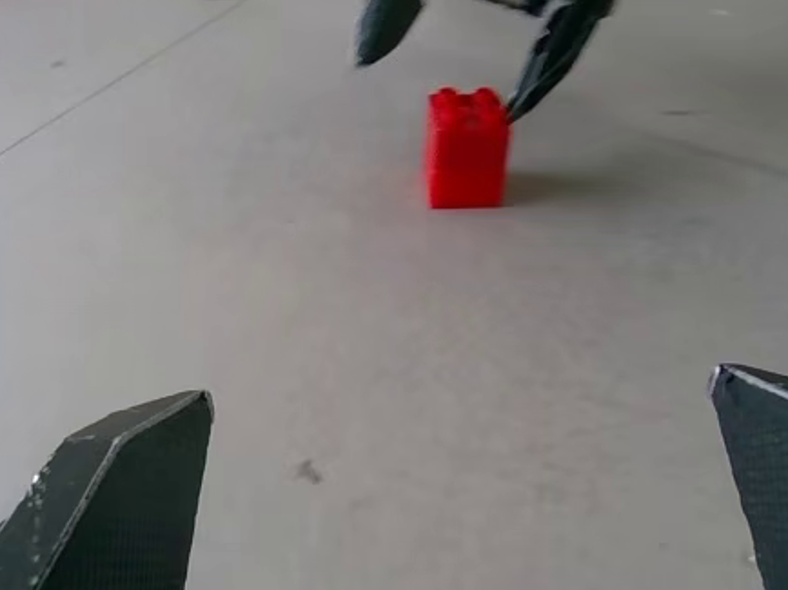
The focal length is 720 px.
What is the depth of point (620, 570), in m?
0.18
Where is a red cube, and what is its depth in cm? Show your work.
Location: (467, 137)
Opposite edges: (465, 207), (469, 94)
Span in the image = √((469 - 465)² + (207 - 94)²) = 113 px
Physical span ≈ 4.5 cm
Depth = focal length × physical span / span in the image = 720 × 4.5 / 113 = 28.7 cm
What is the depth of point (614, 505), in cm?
20.0
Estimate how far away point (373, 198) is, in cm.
31.2
